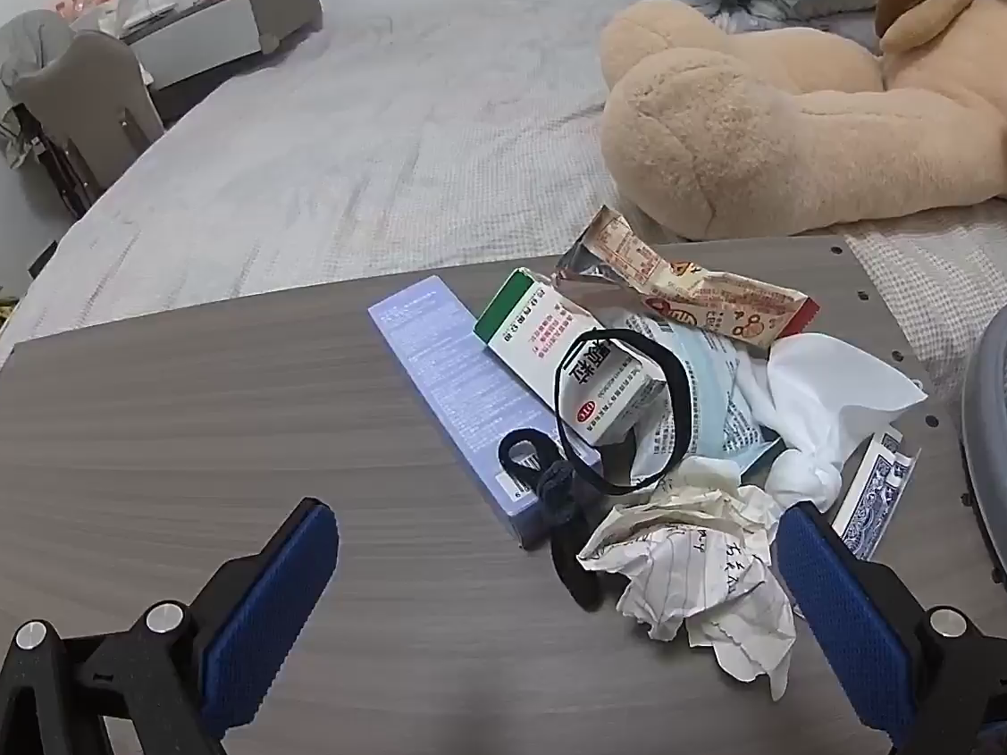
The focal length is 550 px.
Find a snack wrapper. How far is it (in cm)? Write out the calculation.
Pixel: (609, 263)
Edge pixels: (572, 246), (779, 337)
Apparent size = √((779 - 572)² + (337 - 246)²) = 226 px
Physical size ≈ 11.0 cm
Distance from the camera = focal length · physical size / apparent size = 550 · 11.0 / 226 = 26.8 cm
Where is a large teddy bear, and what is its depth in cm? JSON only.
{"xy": [827, 141], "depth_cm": 44.6}
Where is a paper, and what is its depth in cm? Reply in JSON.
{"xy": [693, 553], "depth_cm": 16.0}
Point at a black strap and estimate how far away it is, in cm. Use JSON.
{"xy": [669, 363], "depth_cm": 21.1}
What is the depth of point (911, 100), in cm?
48.9
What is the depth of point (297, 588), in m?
0.085
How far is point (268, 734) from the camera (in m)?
0.162
